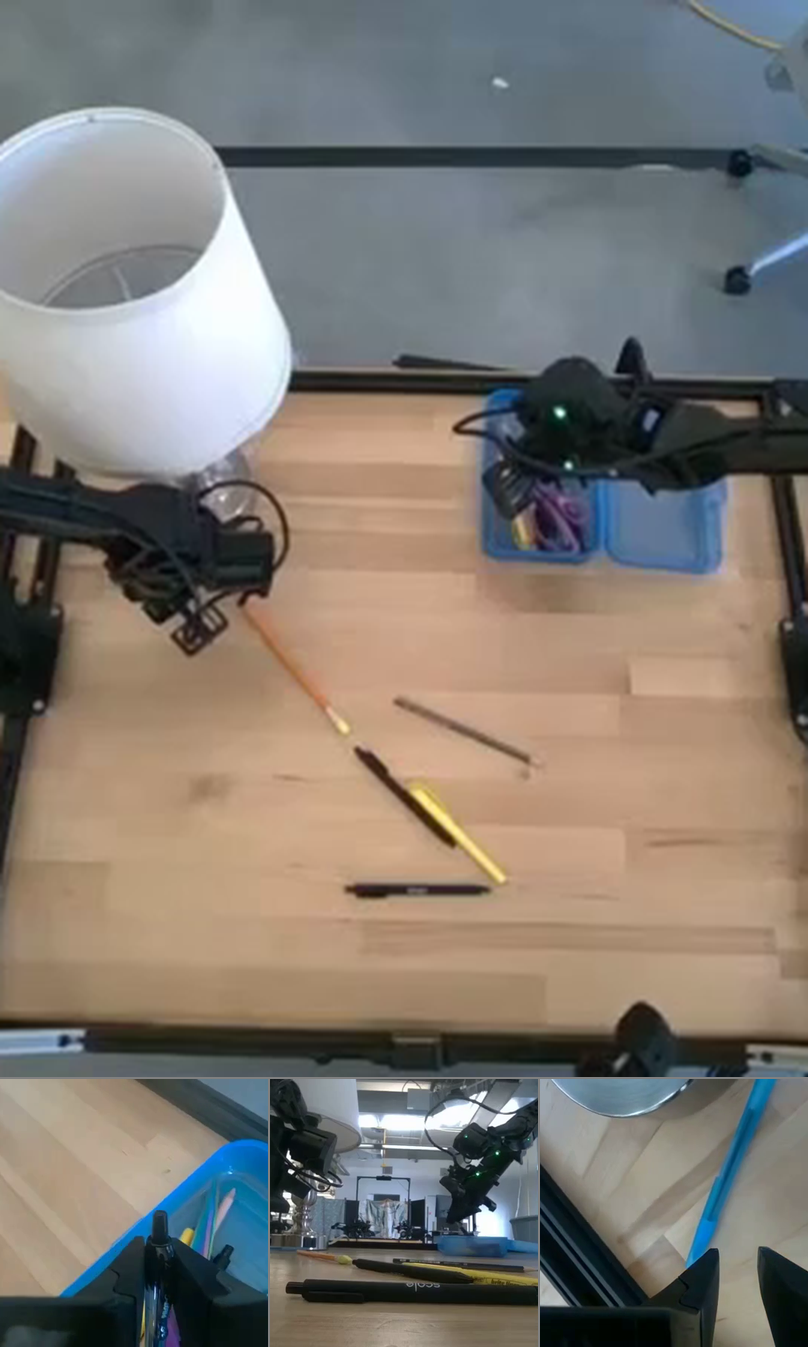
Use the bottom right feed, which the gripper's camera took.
the blue pen at <730, 1173> range from camera (m): 0.12
the spot at pixel <581, 1098> range from camera (m): 0.12
the spot at pixel <645, 1150> range from camera (m): 0.14
the spot at pixel <625, 1129> range from camera (m): 0.15
the spot at pixel <618, 1304> range from camera (m): 0.18
